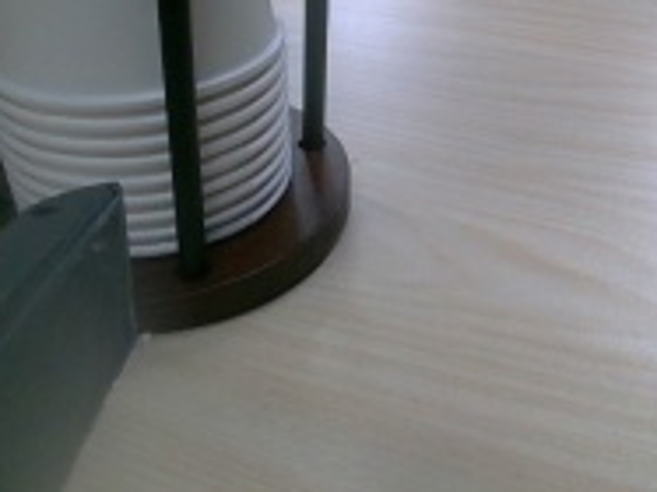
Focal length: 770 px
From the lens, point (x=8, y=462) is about 72 mm away.
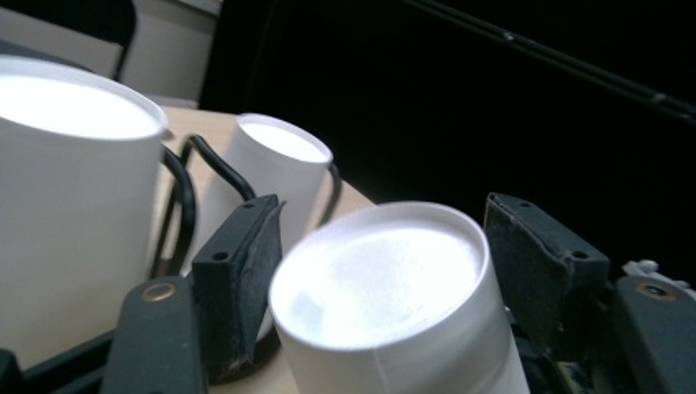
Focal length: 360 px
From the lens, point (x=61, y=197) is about 100 mm away.
